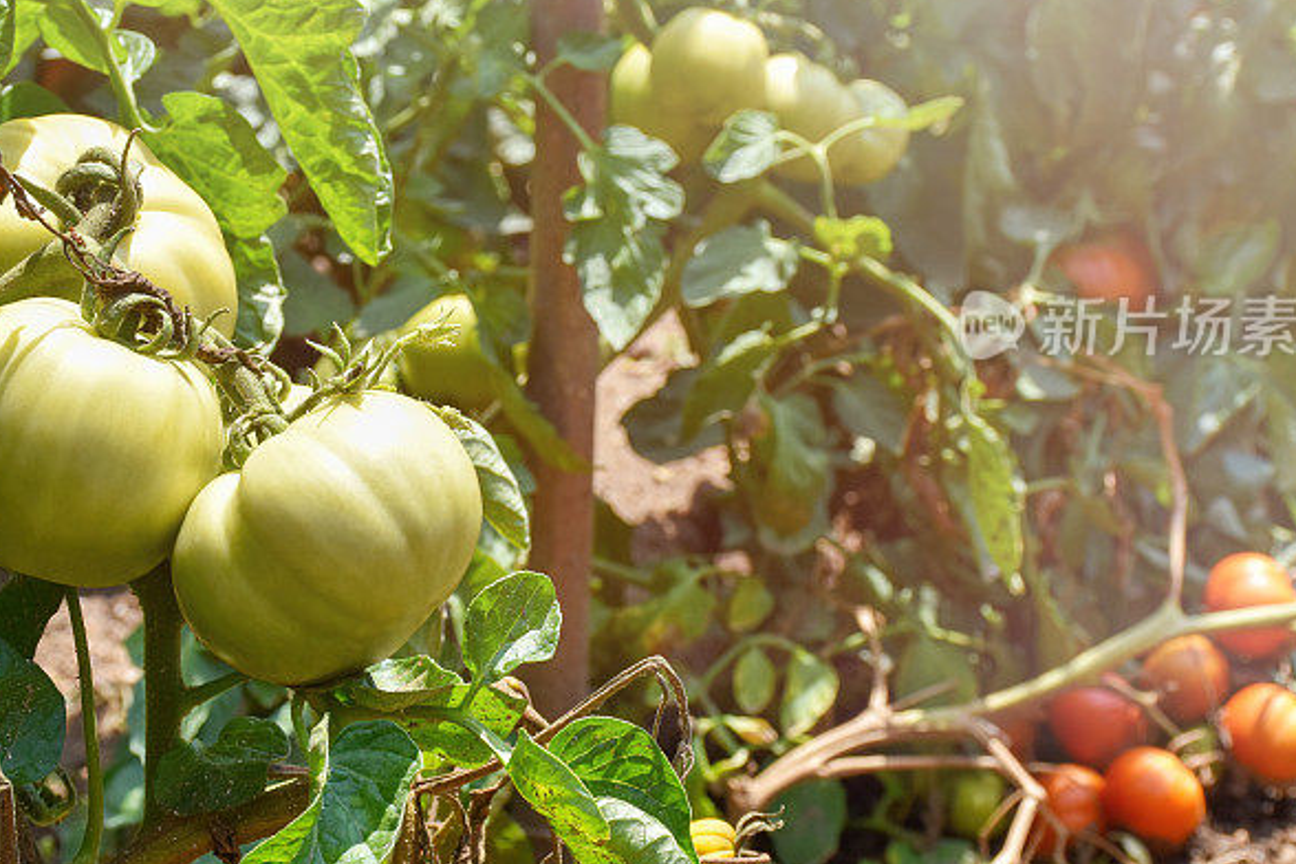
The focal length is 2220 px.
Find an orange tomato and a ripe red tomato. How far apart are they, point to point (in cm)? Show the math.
Orange tomato: pixel (1272, 735), depth ≈ 136.2 cm
Ripe red tomato: pixel (1153, 796), depth ≈ 130.5 cm
Offset across the image ≈ 9.2 cm
Depth offset = 136.2 - 130.5 = 5.7 cm
Distance = √(offset across the image² + depth offset²) = √(9.2² + 5.7²) = 10.8 cm
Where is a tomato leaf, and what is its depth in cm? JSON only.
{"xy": [292, 65], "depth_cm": 59.1}
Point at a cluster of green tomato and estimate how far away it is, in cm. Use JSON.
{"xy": [159, 446], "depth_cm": 52.8}
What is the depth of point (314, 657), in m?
0.544
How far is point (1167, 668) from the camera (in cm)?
141.2
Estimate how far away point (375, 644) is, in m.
0.549
